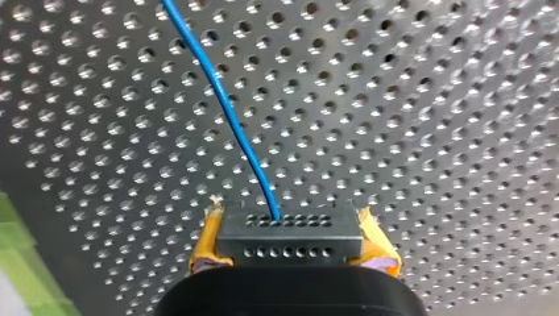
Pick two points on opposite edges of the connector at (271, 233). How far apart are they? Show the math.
Real size ~ 4.0 cm
Edges: (219, 233), (360, 233)
Size in the image = 360 - 219 = 141 px
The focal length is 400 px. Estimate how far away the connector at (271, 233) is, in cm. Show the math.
Depth = focal length * real size / size in the image = 400 * 4.0 / 141 = 11.3 cm
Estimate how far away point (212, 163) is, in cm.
27.9
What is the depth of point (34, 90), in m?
0.25
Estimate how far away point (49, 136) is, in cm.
26.9
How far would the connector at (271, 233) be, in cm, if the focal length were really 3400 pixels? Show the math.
Depth = focal length * real size / size in the image = 3400 * 4.0 / 141 = 96.5 cm
